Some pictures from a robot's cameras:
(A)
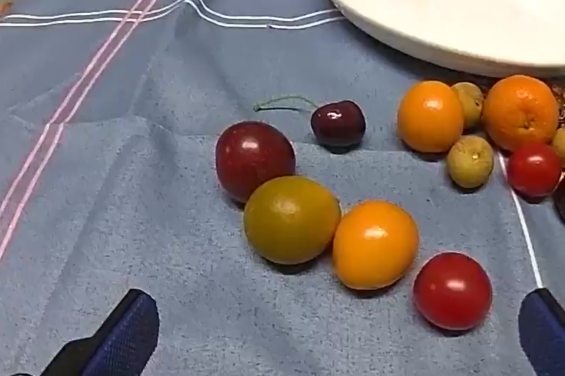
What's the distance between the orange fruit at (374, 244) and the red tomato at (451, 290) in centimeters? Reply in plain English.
3.5 cm or so.
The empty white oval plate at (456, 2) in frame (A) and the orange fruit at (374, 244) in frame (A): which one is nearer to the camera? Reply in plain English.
The orange fruit is closest.
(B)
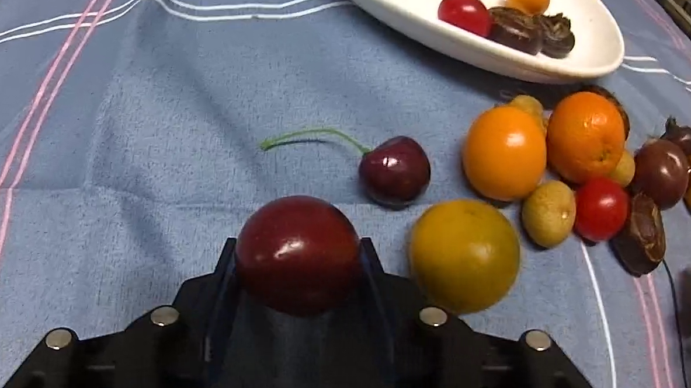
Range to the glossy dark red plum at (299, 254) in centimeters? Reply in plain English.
Around 9.3 cm.
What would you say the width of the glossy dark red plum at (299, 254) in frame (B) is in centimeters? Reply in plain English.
3.5 cm or so.
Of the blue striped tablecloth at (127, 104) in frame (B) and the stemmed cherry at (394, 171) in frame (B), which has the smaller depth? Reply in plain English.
That's the stemmed cherry.
